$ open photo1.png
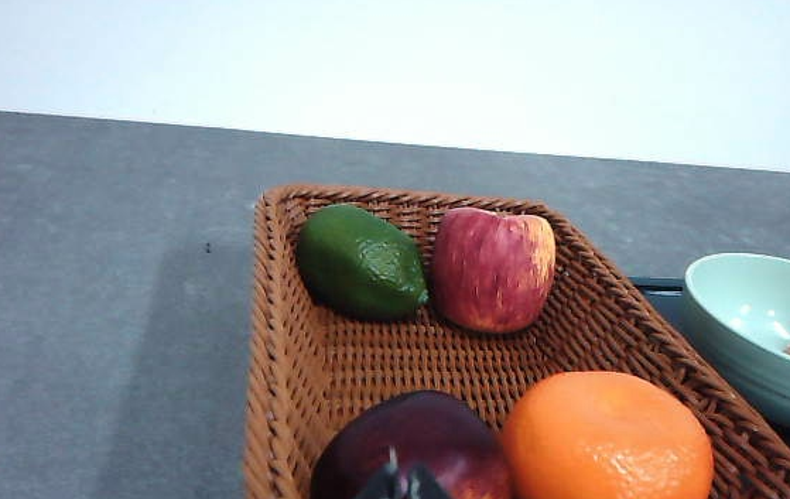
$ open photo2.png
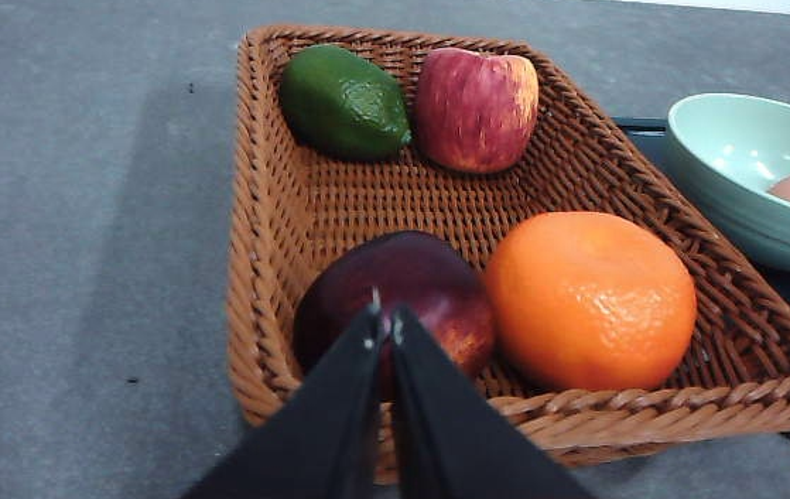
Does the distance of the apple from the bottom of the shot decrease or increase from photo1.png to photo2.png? increase
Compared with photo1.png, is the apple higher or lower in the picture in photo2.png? higher
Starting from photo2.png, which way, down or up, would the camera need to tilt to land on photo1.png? up
